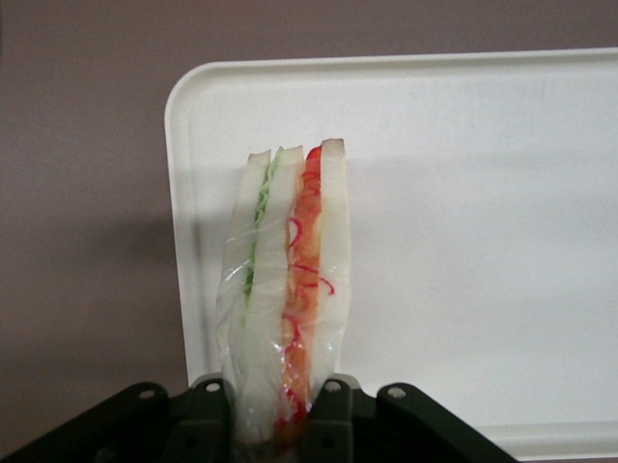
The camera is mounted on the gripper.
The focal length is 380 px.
which is nearer, the sandwich or pixel x=497, y=311
Tell me briefly.
=> Pretty sure it's the sandwich.
What depth does the camera see pixel x=511, y=100 at (inches)? Tell me briefly.
=> Its depth is about 9.1 inches.
Does this frame include the cream tray? Yes or no?
=> yes
Tell me how far it is between pixel x=34, y=361 and pixel x=219, y=109. (in inches) Tell me briefly.
=> Somewhere around 8.4 inches.
